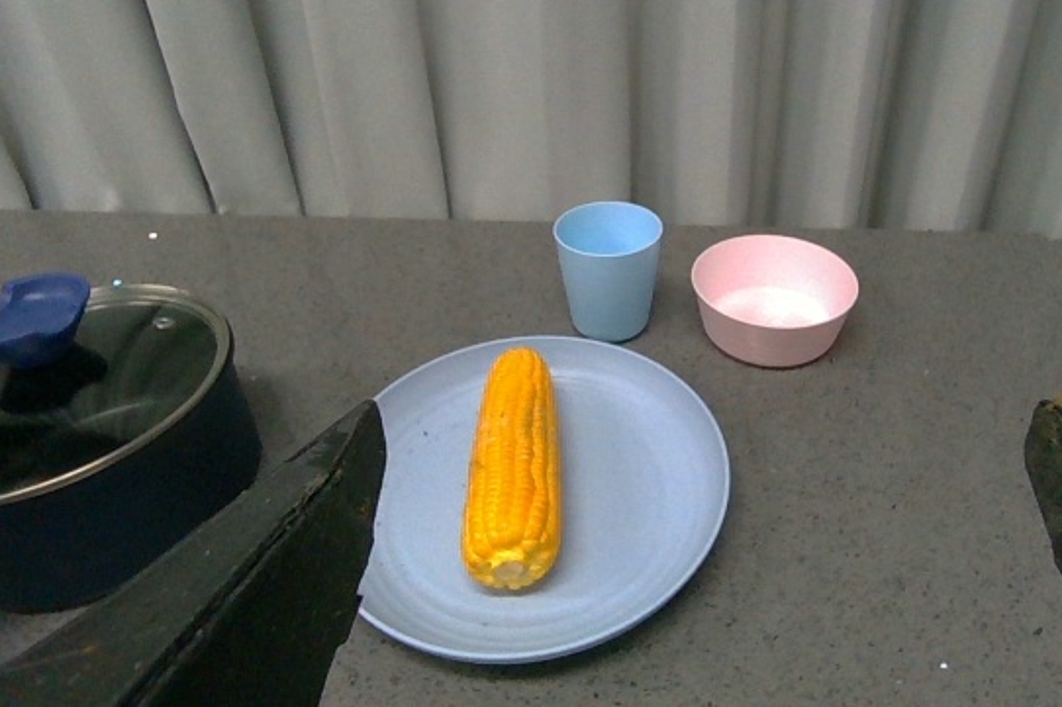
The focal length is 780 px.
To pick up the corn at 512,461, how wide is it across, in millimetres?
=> About 47mm
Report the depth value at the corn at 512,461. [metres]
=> About 0.406m
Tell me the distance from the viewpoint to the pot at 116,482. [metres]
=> About 0.368m
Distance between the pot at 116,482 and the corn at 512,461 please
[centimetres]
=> About 18.7cm
